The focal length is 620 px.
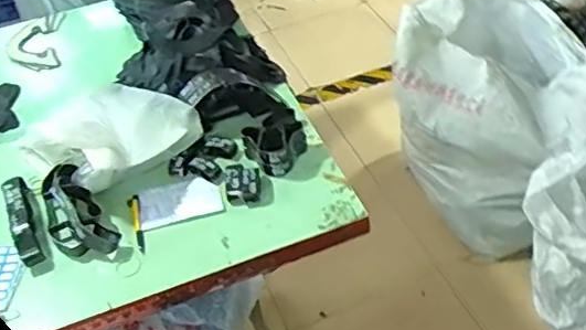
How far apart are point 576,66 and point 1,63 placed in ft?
4.825

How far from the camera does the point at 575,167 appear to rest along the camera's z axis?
5.319 feet

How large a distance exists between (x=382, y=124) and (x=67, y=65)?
1.214 m

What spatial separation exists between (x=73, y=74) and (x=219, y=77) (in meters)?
0.411

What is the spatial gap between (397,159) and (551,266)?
26.88 inches

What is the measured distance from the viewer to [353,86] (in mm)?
2487

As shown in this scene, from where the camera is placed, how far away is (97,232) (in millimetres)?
1080

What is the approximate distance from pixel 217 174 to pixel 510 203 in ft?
3.216

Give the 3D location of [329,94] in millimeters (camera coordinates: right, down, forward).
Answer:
(145, -280, 2462)

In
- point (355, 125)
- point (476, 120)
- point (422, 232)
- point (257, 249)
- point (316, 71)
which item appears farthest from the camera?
point (316, 71)

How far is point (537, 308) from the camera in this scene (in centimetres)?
172.6

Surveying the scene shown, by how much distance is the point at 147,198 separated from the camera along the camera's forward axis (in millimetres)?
1150

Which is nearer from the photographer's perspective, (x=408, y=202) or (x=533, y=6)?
(x=533, y=6)

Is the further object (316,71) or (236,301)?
(316,71)

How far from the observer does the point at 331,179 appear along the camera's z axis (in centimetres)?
118.1

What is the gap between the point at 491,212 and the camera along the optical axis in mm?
1893

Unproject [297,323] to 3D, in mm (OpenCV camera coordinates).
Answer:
(13, 457, 1793)

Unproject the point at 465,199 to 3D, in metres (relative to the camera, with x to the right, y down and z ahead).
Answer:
(0.513, 0.102, 1.840)

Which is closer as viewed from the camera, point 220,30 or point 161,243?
point 161,243

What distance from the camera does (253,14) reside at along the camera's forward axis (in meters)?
2.816

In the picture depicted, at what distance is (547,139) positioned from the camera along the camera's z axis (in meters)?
1.682

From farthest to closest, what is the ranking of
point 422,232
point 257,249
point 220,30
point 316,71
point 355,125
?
point 316,71
point 355,125
point 422,232
point 220,30
point 257,249

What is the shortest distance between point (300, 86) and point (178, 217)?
1823mm
